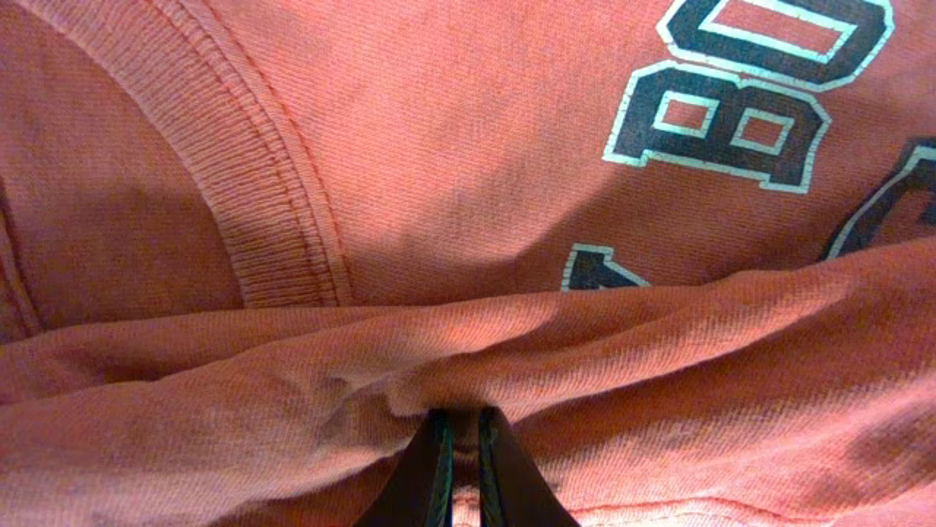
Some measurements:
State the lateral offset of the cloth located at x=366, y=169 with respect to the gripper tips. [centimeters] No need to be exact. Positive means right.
-2
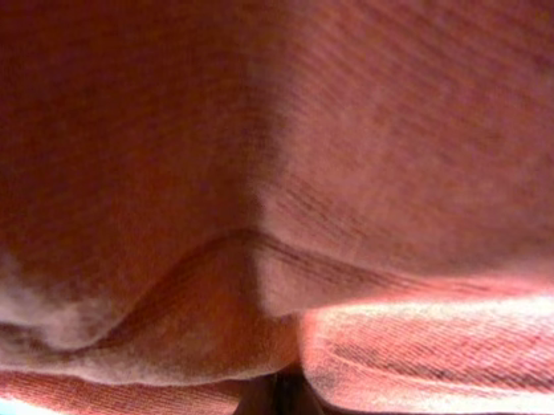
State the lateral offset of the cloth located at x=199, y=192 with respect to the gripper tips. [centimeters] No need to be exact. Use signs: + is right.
-1
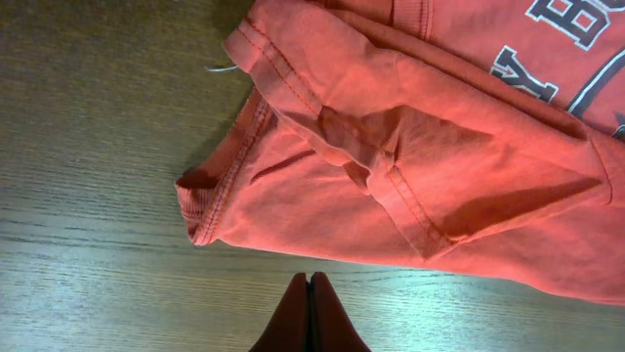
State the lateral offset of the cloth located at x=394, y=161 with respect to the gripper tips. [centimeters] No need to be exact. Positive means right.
4
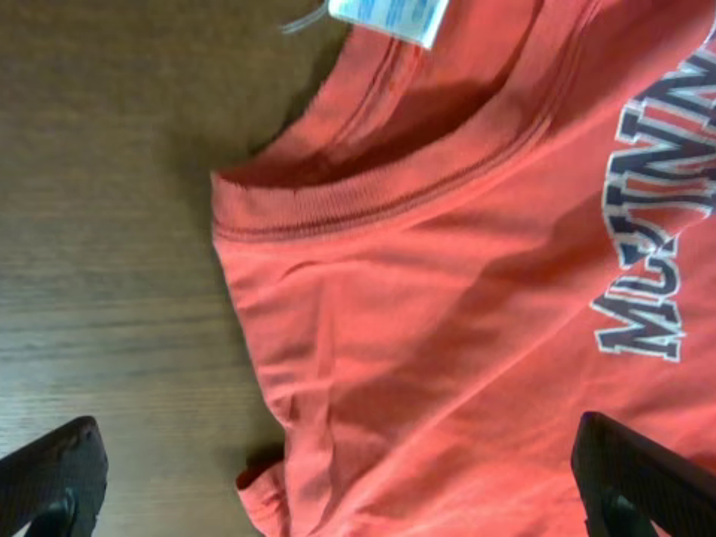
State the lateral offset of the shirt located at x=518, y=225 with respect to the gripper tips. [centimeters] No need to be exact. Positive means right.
7
